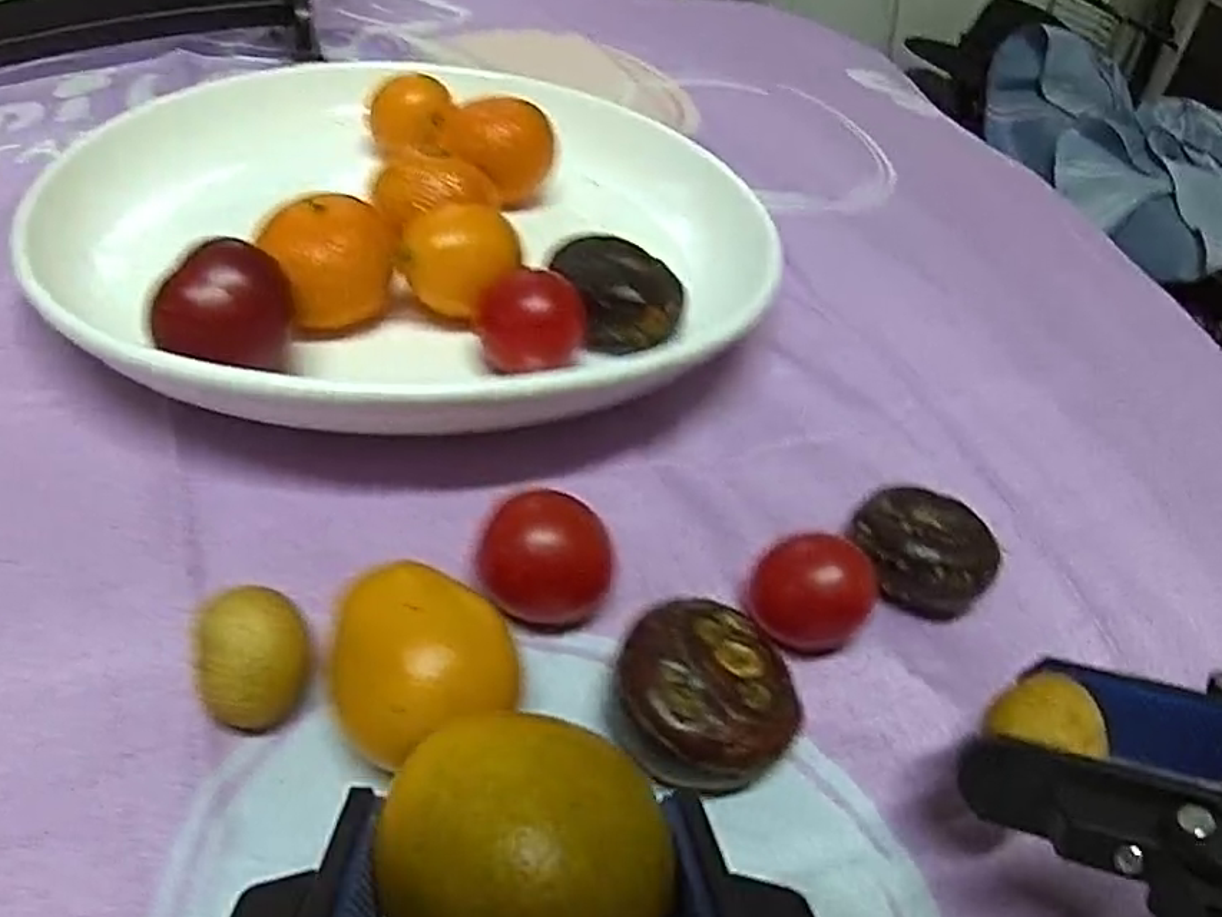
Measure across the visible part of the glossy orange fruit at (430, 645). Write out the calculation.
Real span ≈ 3.5 cm
Endpoints: (329, 696), (497, 612)
Apparent span = √((497 - 329)² + (696 - 612)²) = 188 px
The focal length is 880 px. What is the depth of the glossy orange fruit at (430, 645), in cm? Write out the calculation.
Depth = focal length × real span / apparent span = 880 × 3.5 / 188 = 16.4 cm
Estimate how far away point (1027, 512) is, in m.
0.249
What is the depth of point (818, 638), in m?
0.193
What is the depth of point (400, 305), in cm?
25.8
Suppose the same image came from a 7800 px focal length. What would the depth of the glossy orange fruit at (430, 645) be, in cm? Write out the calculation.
Depth = focal length × real span / apparent span = 7800 × 3.5 / 188 = 145.2 cm
